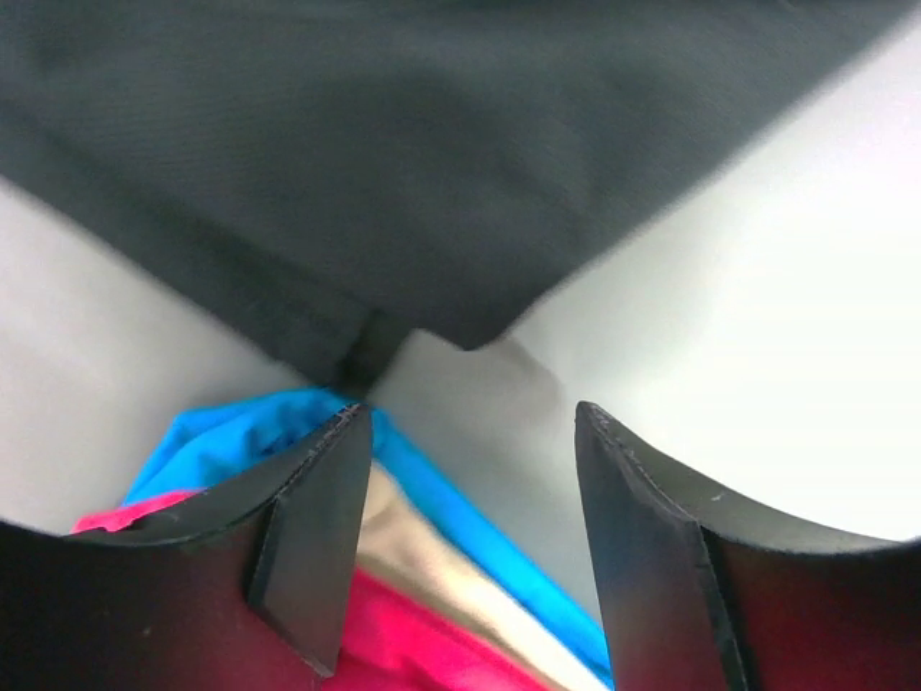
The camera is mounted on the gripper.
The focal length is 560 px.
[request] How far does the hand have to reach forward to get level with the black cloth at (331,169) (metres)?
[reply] Approximately 0.039 metres.
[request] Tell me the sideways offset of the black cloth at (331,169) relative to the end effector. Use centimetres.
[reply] Left: 3.4 centimetres.
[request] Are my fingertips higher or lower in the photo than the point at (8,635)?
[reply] Higher.
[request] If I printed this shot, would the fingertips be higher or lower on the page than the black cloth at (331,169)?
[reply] Lower.
